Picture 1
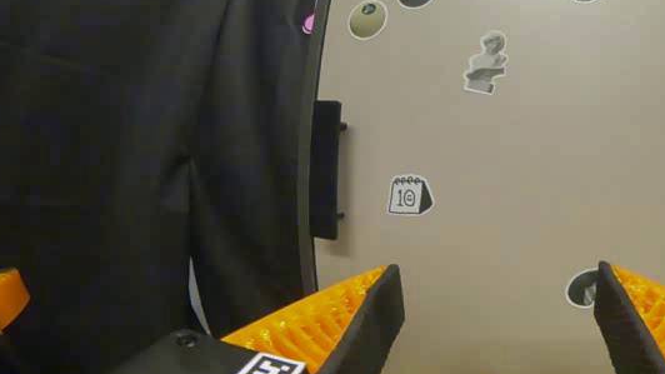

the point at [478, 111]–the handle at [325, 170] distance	6.2 in.
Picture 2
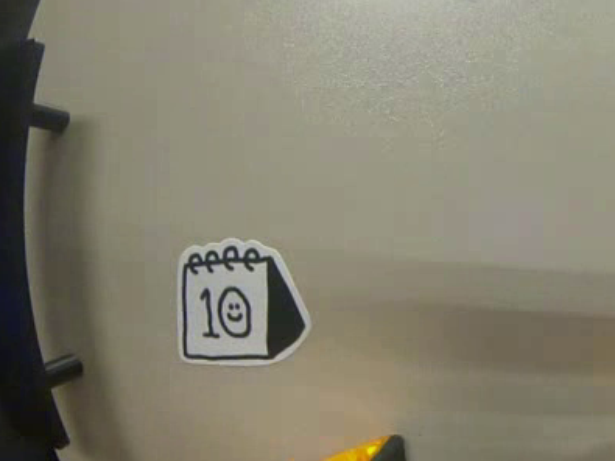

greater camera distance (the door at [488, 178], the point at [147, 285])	The point at [147, 285].
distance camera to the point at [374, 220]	5.7 in.
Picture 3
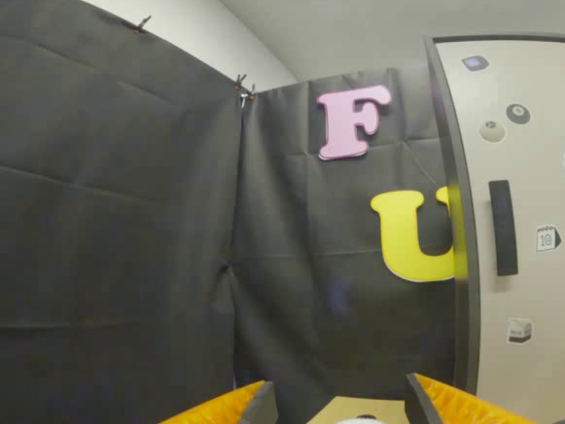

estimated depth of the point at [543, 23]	54.2 in.
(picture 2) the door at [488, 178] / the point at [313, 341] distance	3.0 in.
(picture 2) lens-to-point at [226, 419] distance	6.3 in.
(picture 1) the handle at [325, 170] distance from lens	15.1 in.
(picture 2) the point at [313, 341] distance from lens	5.9 in.
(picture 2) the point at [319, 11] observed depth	6.1 in.
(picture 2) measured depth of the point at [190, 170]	6.5 in.
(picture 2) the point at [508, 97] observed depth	5.3 in.
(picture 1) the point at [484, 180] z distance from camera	13.0 in.
